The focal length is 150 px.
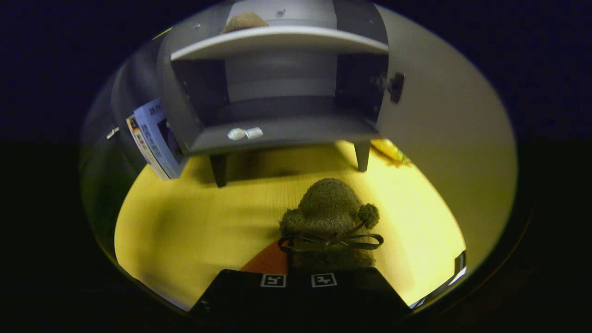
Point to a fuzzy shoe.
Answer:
(329, 208)

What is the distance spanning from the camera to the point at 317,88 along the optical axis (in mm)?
437

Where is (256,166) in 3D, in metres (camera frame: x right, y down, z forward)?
(-0.097, -0.015, 0.333)

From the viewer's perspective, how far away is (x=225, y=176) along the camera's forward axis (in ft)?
0.947

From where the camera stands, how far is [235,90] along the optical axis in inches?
15.61

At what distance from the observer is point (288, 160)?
1.159 feet

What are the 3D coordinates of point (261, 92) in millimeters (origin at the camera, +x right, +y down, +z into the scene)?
(-127, -303, 423)

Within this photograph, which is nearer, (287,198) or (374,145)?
(287,198)

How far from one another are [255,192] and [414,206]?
0.339 metres

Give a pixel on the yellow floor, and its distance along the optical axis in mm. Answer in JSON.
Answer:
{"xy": [185, 231], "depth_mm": 201}

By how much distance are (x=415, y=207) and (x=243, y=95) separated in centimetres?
60.2

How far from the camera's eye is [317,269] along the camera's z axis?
76 mm

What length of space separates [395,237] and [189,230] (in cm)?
37.1

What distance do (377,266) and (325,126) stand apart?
0.930ft

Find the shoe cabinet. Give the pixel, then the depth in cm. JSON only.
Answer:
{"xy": [278, 134], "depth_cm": 22.4}

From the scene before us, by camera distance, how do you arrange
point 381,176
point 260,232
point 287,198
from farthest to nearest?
1. point 381,176
2. point 287,198
3. point 260,232

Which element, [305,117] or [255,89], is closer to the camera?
[305,117]

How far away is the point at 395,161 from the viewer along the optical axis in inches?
14.37

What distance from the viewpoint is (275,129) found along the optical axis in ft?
0.776

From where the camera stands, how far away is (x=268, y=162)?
1.135 ft
